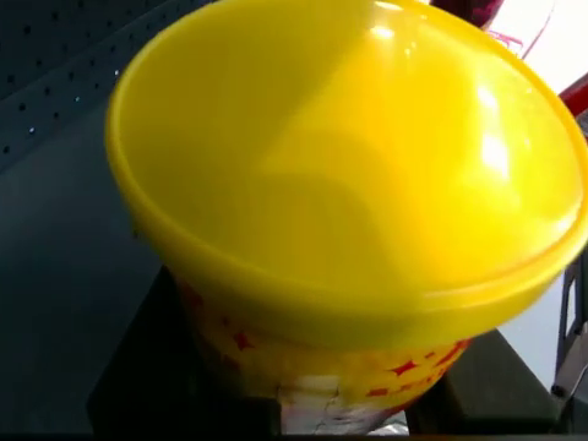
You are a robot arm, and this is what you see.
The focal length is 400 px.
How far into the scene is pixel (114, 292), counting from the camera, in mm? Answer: Roughly 256 mm from the viewpoint.
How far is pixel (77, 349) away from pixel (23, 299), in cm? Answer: Around 5.0 cm.
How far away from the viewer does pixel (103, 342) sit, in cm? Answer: 23.6 cm, roughly.
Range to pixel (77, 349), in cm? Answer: It's about 23.1 cm away.
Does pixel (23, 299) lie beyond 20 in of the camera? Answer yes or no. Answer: no
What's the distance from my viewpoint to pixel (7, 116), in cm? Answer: Approximately 27.0 cm.
